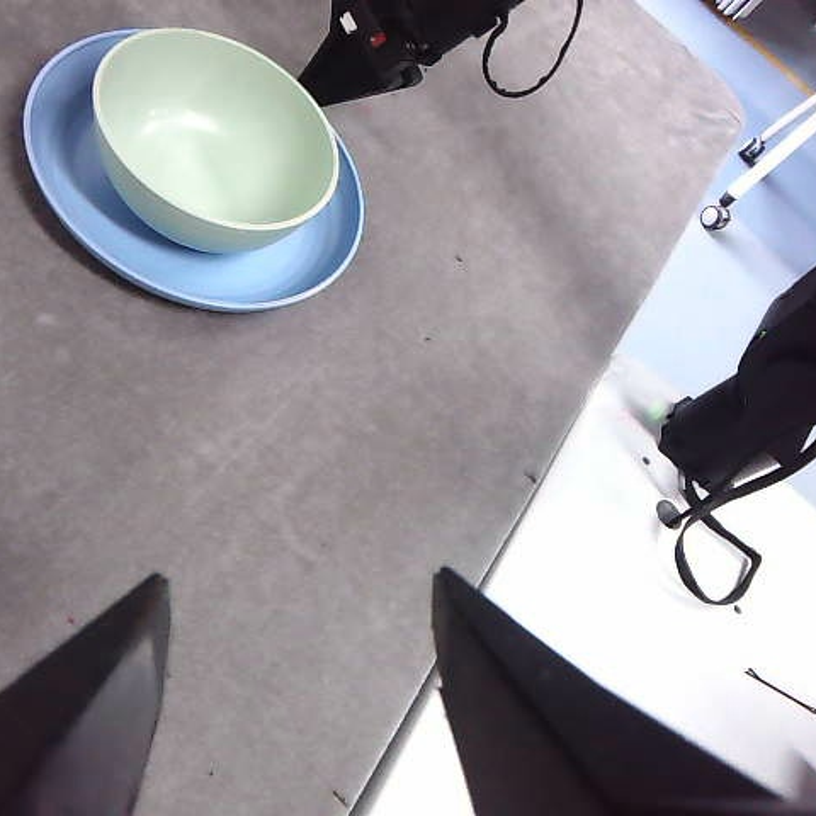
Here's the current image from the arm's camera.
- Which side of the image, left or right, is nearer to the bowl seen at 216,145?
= left
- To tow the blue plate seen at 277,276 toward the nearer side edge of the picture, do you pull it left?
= yes
